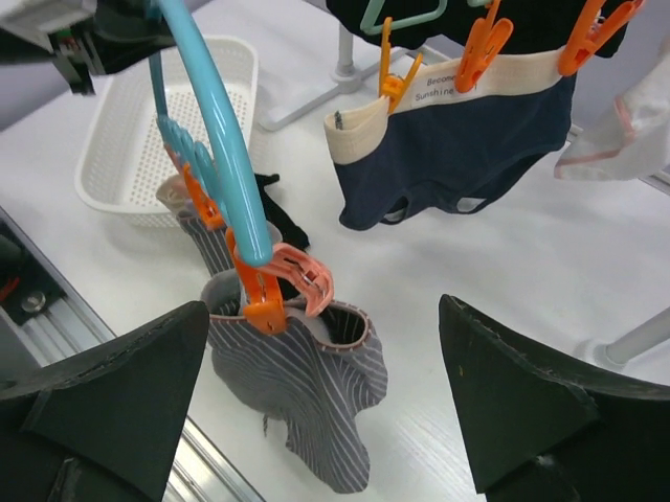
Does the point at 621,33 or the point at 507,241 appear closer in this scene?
the point at 621,33

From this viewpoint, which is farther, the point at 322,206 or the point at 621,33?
the point at 322,206

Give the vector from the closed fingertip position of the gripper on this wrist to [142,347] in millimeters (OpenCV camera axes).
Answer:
(-42, 3, -50)

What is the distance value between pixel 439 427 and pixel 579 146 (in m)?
0.36

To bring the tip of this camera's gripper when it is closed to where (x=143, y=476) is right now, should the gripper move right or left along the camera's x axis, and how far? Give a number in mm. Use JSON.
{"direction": "left", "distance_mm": 42}

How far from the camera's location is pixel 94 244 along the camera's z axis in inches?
24.29

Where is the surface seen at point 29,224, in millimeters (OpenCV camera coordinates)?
(-478, -47, 636)

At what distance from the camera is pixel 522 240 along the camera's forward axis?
600 millimetres

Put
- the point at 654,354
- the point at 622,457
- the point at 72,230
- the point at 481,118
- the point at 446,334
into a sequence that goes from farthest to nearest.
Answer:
the point at 72,230
the point at 654,354
the point at 481,118
the point at 446,334
the point at 622,457

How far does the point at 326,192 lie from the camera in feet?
2.12

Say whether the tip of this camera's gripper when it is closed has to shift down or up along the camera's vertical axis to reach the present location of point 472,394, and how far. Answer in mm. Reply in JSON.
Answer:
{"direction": "down", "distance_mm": 19}

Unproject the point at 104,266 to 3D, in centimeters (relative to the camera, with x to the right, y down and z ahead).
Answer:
(-34.0, 1.8, 60.0)

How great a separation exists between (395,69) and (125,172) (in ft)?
1.68

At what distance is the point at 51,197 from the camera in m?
0.66

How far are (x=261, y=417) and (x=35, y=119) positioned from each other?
678 mm

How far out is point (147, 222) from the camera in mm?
596

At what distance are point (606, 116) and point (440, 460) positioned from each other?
0.41 m

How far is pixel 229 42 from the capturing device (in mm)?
692

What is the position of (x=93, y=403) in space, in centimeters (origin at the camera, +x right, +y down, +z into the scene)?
(-4.7, 2.9, 7.9)

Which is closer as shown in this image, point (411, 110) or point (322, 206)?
point (411, 110)

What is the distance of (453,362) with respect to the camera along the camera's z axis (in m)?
0.13

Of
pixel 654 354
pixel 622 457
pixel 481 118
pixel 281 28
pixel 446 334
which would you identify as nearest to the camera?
pixel 622 457

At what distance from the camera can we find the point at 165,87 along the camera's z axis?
754 millimetres

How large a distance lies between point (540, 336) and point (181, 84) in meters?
0.72

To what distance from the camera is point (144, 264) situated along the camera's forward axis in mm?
599

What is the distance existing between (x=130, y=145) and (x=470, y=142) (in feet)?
1.82

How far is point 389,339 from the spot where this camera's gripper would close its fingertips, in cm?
40.7
